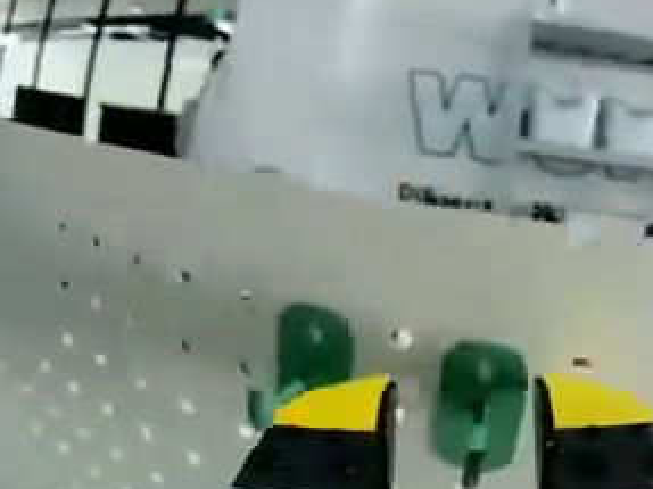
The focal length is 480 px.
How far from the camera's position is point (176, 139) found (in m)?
2.736

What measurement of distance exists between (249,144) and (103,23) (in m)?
2.694

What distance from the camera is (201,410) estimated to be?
6.87 inches

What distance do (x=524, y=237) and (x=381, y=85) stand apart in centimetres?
266.3

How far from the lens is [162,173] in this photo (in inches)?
6.48

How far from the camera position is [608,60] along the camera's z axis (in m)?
2.029

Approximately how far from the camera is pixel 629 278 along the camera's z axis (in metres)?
0.111

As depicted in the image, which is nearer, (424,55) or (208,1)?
(424,55)

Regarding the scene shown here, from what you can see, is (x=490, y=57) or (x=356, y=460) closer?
(x=356, y=460)

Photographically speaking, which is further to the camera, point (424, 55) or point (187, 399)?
point (424, 55)

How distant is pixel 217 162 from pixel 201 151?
114 millimetres

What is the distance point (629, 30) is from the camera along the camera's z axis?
5.312 feet

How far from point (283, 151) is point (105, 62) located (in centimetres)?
265.1

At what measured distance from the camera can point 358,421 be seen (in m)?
0.093

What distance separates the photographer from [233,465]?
17.4cm

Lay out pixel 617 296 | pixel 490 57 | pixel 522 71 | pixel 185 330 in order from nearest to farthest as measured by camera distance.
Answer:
pixel 617 296
pixel 185 330
pixel 522 71
pixel 490 57

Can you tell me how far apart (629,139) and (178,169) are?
6.607 feet

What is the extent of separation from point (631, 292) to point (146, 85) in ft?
14.203

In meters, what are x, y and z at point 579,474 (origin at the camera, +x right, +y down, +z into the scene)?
(0.038, 0.041, 0.066)

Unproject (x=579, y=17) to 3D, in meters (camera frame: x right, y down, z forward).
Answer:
(1.045, -0.960, 1.674)

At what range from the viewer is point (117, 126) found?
3662 millimetres

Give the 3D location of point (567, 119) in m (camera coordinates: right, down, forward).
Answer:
(0.973, -0.499, 1.739)

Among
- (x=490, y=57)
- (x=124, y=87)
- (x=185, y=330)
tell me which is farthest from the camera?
(x=124, y=87)
